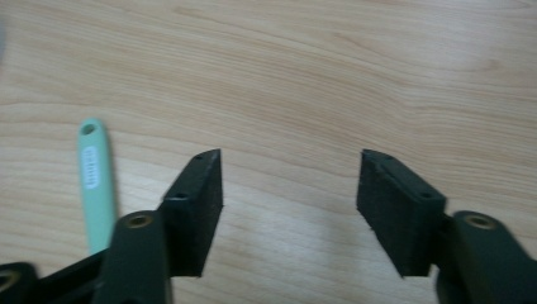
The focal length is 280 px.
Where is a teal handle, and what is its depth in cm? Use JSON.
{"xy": [94, 151], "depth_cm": 14.1}
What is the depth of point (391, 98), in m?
0.156
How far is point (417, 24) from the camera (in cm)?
18.2
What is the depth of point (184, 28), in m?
0.189
